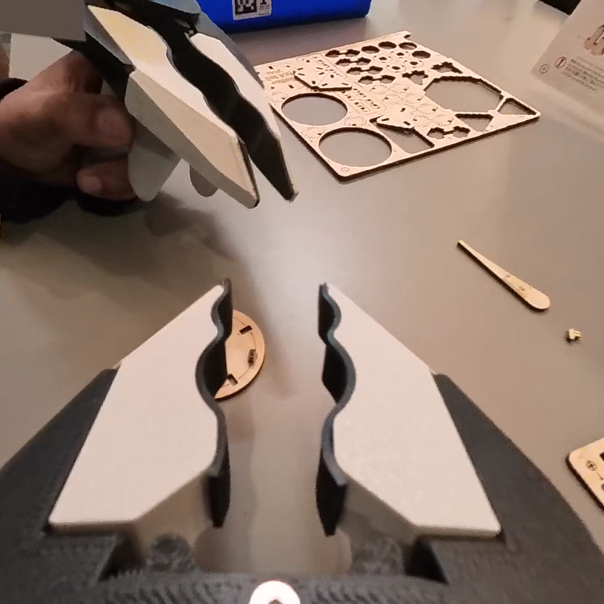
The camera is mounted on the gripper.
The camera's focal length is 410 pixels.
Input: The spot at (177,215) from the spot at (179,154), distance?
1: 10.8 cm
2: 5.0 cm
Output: 1
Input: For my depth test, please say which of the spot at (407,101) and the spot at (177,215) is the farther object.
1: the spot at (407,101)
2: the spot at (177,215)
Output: 1
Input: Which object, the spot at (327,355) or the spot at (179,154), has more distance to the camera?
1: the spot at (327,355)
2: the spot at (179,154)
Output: 2
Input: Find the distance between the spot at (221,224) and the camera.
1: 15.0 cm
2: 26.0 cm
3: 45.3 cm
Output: 2
